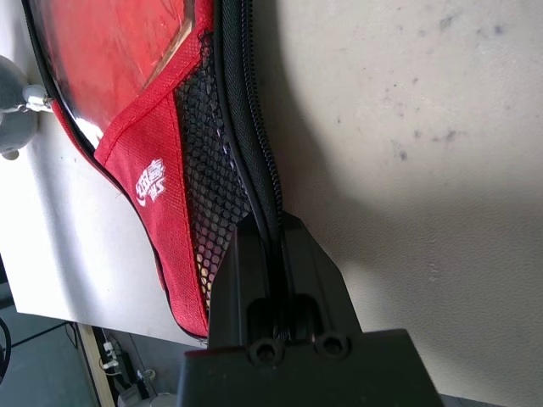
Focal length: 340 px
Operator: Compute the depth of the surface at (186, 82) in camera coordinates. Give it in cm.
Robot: 14.5 cm
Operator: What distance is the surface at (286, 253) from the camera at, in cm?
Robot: 10.6 cm
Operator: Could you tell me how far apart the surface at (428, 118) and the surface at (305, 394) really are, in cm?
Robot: 10.6 cm
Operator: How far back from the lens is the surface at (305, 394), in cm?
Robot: 5.9 cm
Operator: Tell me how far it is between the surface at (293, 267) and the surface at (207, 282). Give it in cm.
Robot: 6.8 cm
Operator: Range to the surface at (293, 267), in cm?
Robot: 9.9 cm
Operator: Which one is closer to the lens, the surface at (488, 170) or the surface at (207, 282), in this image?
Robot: the surface at (488, 170)
